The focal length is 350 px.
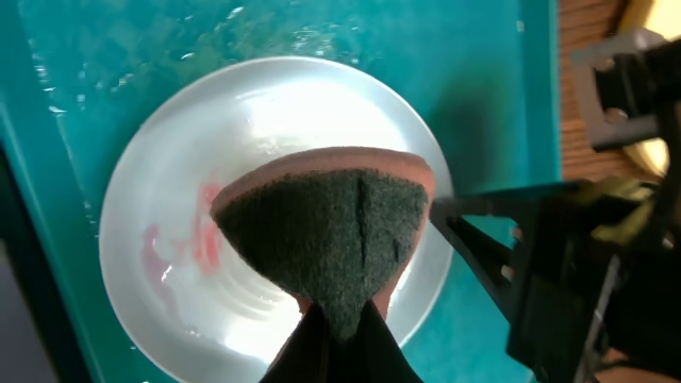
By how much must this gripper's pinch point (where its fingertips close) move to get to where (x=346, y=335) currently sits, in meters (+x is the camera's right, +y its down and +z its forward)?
(0.002, -0.002, -0.019)

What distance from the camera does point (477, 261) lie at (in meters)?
0.184

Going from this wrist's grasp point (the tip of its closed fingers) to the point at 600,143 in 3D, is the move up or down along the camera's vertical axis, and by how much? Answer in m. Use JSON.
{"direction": "up", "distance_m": 0.052}

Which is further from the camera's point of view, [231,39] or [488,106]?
[488,106]

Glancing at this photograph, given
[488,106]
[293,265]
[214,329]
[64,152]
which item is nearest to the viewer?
[293,265]

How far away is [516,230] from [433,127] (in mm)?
86

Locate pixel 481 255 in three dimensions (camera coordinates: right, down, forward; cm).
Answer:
(7.5, 3.4, 18.6)

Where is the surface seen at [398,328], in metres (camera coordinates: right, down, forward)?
(0.035, 0.086, 0.217)

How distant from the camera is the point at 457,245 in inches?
7.82

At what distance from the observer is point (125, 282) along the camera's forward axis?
0.172 metres

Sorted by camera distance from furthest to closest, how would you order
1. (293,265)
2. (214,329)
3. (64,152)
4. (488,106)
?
(488,106)
(214,329)
(64,152)
(293,265)

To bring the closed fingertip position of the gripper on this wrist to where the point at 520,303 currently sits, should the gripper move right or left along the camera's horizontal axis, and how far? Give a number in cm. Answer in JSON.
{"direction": "right", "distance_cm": 7.9}

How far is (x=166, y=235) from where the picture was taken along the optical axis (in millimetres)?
178

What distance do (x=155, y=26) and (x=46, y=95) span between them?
58 millimetres

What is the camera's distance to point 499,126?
9.21 inches

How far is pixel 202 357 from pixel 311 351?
0.522ft

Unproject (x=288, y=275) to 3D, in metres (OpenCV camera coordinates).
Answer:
(-0.013, 0.020, 0.082)

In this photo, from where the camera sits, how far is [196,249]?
184mm

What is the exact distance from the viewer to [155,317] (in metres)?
0.181

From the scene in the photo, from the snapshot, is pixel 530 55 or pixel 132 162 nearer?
pixel 132 162

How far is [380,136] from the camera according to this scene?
20.7 centimetres

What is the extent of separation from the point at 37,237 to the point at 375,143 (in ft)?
0.570

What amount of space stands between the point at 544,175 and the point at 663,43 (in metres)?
0.146

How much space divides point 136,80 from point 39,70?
38 mm

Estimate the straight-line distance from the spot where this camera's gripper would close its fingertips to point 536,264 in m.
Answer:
0.098

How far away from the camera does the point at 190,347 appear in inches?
7.44

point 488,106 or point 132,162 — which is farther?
point 488,106
